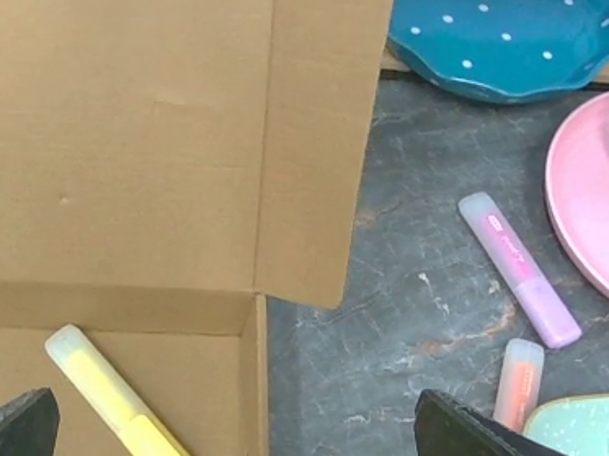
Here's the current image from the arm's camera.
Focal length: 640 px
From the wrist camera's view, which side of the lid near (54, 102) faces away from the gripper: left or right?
Left
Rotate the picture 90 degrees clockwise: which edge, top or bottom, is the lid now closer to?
Top
